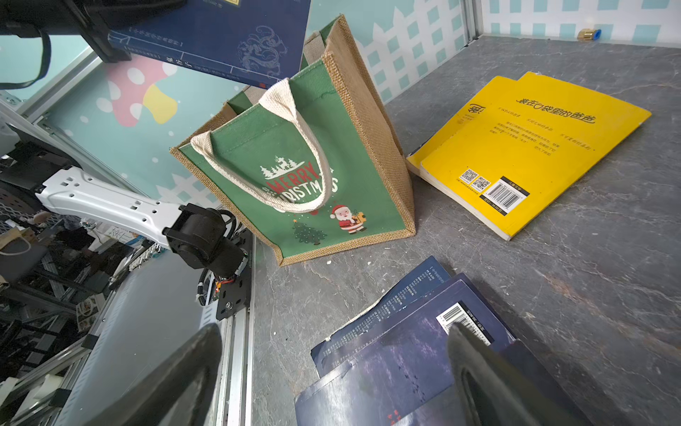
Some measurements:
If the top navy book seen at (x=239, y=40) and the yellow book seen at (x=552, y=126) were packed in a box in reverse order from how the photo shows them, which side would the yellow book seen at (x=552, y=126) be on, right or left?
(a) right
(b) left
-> (b) left
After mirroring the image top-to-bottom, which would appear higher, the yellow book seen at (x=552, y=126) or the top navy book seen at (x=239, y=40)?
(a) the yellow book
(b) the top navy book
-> (a) the yellow book
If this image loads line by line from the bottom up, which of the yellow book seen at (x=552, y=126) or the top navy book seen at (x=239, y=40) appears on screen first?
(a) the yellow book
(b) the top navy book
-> (a) the yellow book
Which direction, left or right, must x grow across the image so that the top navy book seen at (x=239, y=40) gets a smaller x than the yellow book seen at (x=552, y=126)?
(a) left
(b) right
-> (b) right
